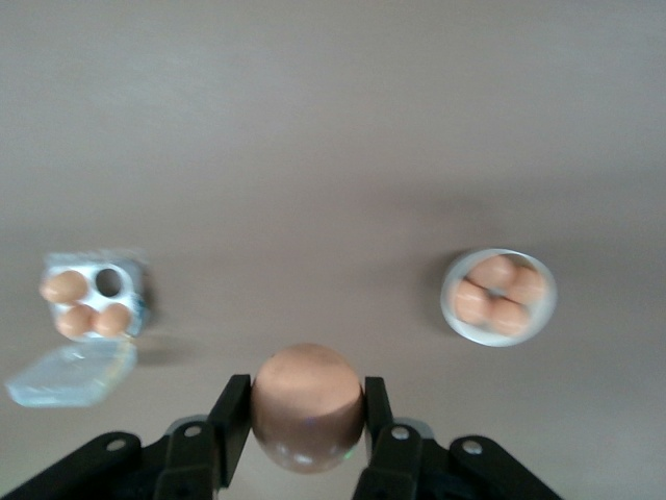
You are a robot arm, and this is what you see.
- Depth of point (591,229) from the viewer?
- 0.483 meters
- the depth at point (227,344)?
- 0.545 meters
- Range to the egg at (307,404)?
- 0.146 meters
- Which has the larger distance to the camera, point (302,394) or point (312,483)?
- Point (312,483)
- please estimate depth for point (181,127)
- 0.462 meters
